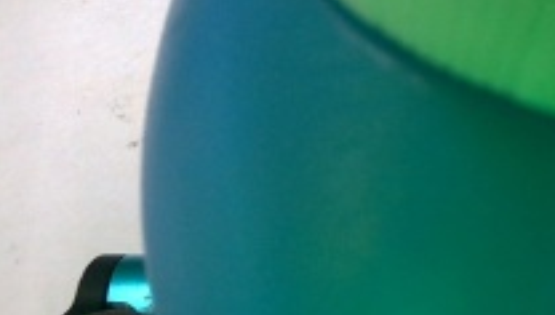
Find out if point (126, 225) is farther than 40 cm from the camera No.
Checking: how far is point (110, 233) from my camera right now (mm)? Point (110, 233) lies at roughly 211 mm from the camera.
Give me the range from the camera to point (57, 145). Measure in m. From where the picture was taken, point (57, 145) is about 0.23 m away.
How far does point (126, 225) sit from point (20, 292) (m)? Measured point to point, point (20, 292) and point (126, 225) are 0.04 m apart.
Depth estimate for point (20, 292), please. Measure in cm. In this image, the depth of point (20, 292) is roughly 20 cm.
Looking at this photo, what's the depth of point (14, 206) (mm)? The distance between the lens and point (14, 206) is 221 mm.
